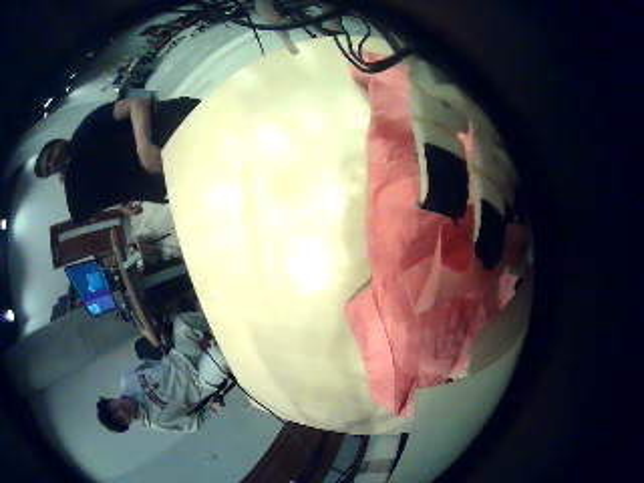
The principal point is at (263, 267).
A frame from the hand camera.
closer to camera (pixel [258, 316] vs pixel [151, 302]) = Pixel [258, 316]
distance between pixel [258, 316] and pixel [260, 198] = 17 cm
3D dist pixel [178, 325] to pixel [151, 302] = 99 cm
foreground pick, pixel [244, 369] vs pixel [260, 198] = Pixel [260, 198]
